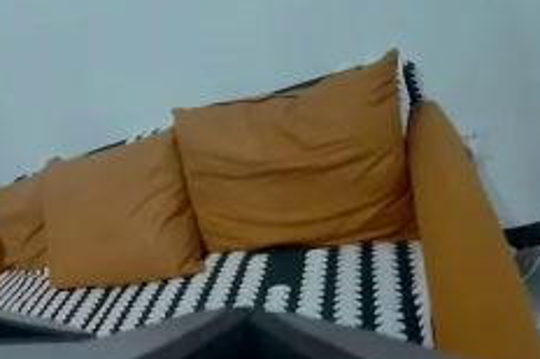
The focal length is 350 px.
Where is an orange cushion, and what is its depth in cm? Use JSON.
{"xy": [303, 166], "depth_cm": 65.0}
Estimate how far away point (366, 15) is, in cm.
71.4
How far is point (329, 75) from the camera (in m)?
0.75
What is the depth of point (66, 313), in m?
0.79
